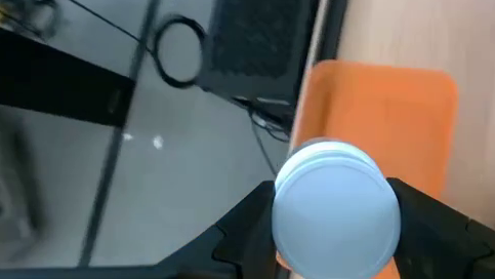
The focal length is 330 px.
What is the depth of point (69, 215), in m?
1.49
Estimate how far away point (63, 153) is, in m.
1.56
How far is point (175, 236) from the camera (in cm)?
130.5
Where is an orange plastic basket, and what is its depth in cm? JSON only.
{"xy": [382, 108], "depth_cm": 33.9}
